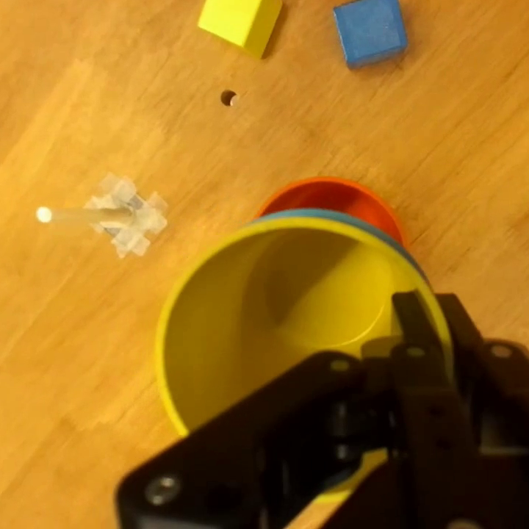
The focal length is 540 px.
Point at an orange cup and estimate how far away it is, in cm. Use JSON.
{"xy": [339, 193], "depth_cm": 28.7}
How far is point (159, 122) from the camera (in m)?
0.332
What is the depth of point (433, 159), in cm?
32.3
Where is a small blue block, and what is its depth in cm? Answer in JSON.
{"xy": [371, 30], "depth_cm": 28.3}
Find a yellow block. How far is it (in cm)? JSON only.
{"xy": [247, 23], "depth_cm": 28.7}
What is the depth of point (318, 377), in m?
0.115
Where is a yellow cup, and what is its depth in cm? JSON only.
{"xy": [283, 296], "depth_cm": 21.8}
